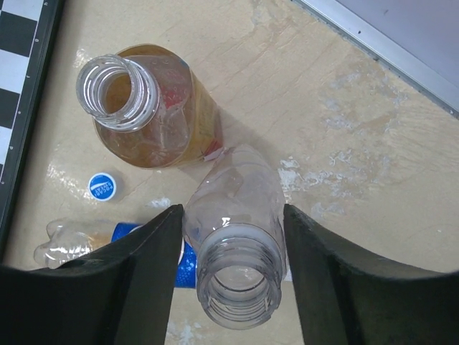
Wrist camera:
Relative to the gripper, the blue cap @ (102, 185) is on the left.
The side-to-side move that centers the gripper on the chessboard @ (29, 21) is 19.5 cm to the left.
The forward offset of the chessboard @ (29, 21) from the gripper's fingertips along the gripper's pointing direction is 20.1 cm.
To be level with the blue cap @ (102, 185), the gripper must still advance 9.1 cm.
